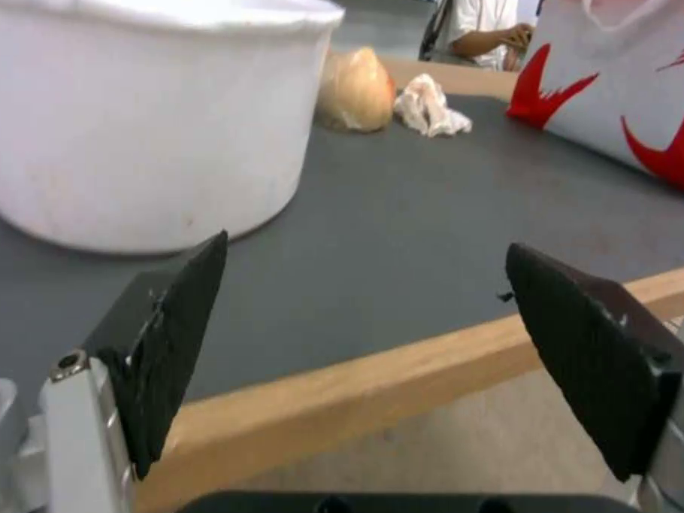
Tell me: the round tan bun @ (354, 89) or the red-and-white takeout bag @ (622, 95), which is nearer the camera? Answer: The round tan bun
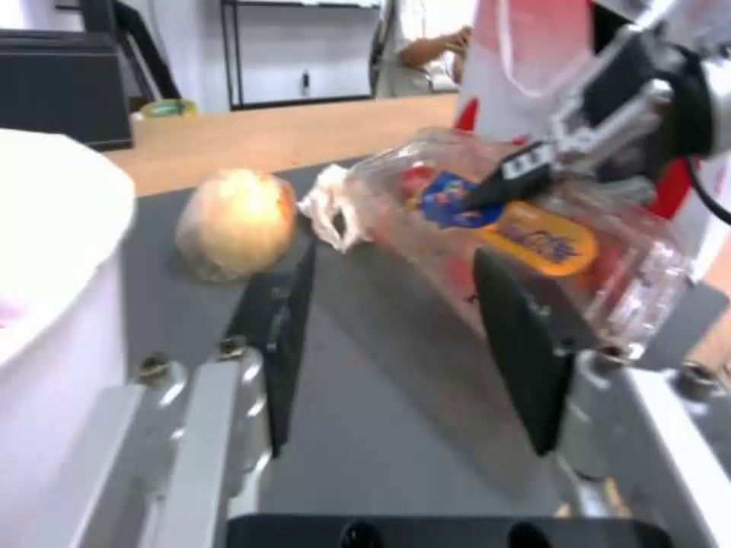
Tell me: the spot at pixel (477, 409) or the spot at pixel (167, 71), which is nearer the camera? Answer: The spot at pixel (477, 409)
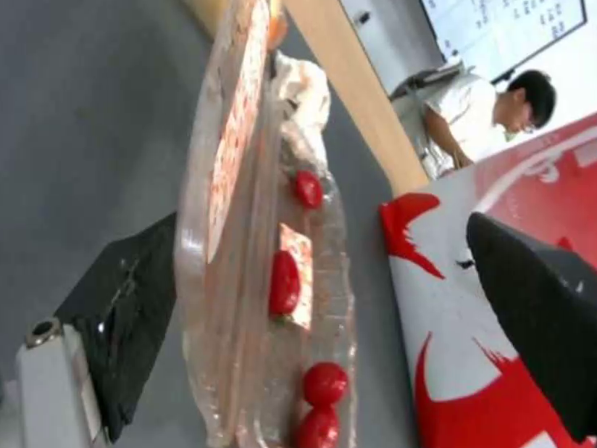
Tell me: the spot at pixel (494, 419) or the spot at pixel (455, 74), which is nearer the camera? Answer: The spot at pixel (494, 419)
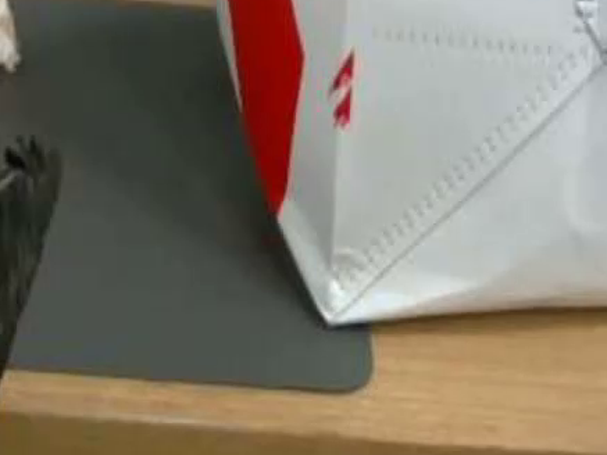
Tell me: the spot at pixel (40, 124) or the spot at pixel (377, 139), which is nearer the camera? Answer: The spot at pixel (377, 139)
